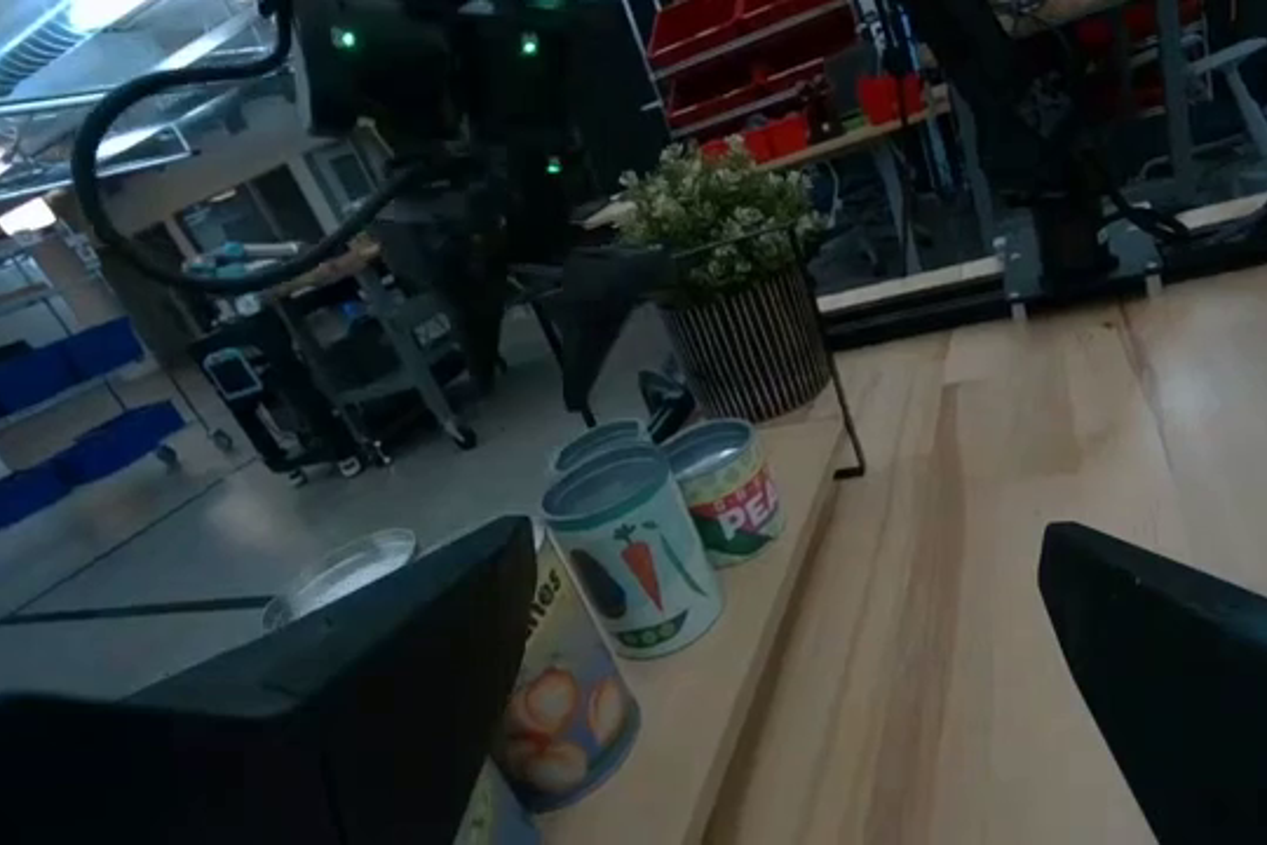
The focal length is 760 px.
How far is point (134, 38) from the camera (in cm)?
430.2
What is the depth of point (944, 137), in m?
3.48
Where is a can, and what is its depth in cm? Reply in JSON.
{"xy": [719, 465], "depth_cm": 39.3}
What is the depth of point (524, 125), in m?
0.38
